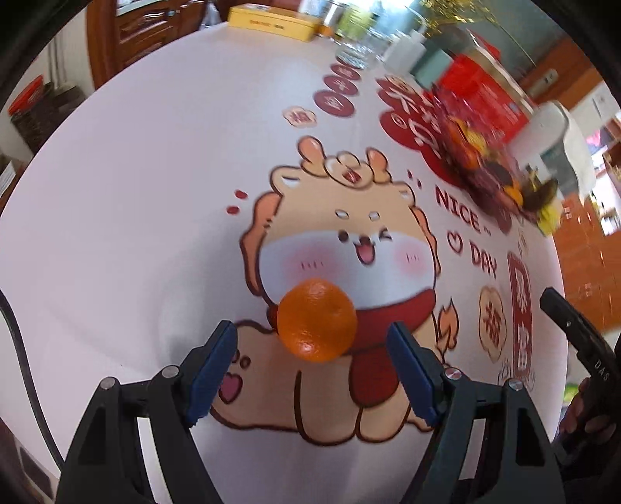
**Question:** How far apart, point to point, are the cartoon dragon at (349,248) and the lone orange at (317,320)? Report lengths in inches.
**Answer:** around 3 inches

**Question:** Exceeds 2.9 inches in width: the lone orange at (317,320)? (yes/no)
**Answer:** no

